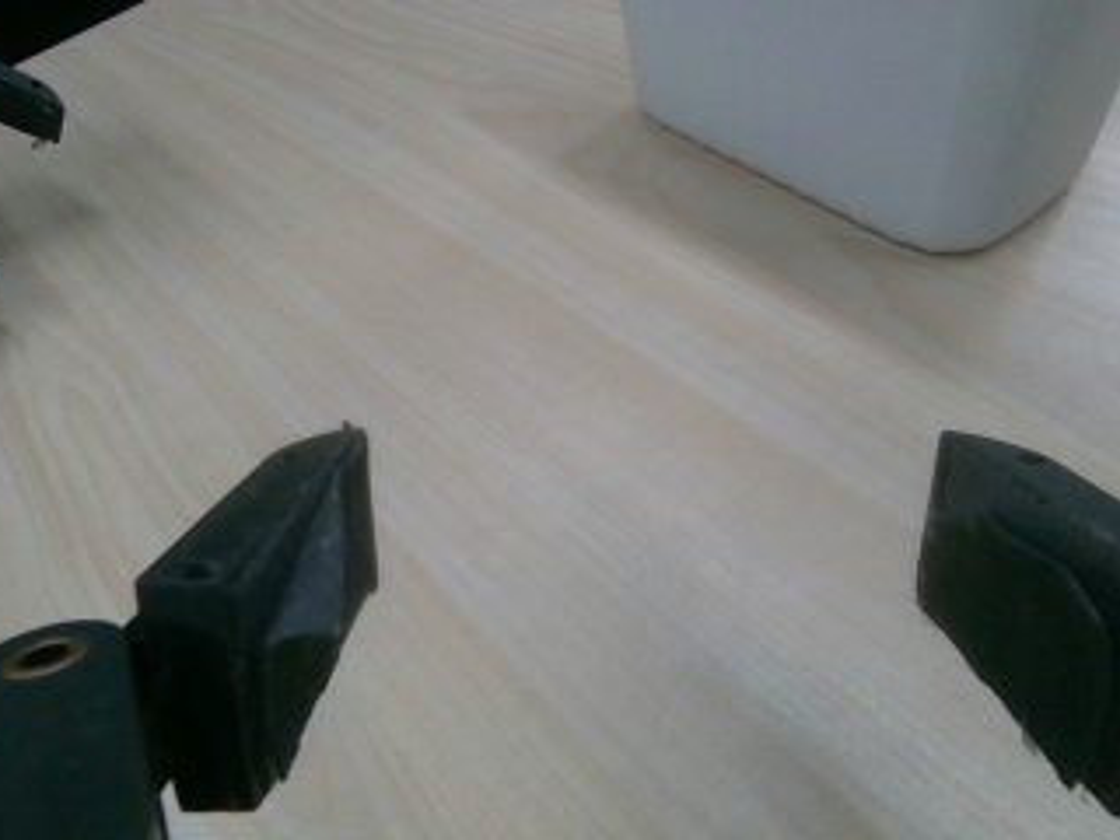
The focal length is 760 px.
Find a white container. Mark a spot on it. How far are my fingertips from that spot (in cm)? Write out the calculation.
Where the fingertips would meet: at (636, 464), depth: about 11.2 cm
White container: at (915, 106), depth: about 18.0 cm
Forward = object depth - fingertip depth = 18.0 - 11.2 = 6.8 cm
Right of the fingertips: about 7.2 cm
Down from the fingertips: about -8.1 cm
Straight-line distance = sqrt(forward^2 + right^2 + down^2) = sqrt(6.8^2 + 7.2^2 + (-8.1)^2) = 12.8 cm
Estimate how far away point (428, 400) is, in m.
0.213
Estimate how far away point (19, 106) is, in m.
0.284
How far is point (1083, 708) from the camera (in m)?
0.071
